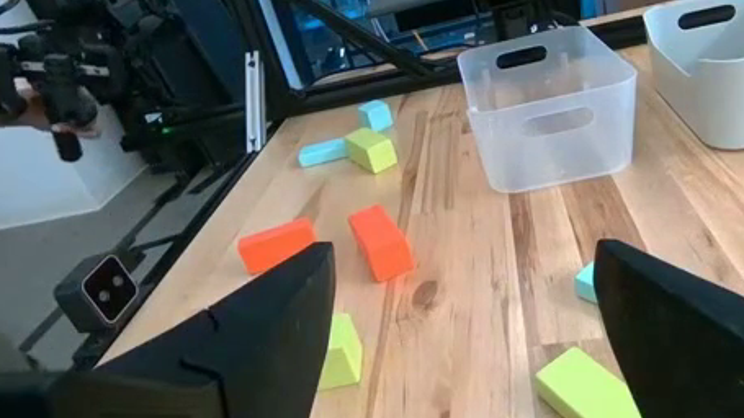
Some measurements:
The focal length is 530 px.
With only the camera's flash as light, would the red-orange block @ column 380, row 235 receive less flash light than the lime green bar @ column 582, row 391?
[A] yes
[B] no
A
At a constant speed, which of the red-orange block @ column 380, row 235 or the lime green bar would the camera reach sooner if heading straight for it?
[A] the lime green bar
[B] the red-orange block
A
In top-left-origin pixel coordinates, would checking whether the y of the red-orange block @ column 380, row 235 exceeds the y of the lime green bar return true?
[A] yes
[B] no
B
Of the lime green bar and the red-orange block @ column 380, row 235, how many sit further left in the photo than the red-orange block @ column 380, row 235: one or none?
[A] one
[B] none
B
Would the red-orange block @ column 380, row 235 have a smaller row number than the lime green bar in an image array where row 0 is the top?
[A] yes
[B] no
A
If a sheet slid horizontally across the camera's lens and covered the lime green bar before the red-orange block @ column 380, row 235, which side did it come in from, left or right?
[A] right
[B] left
A
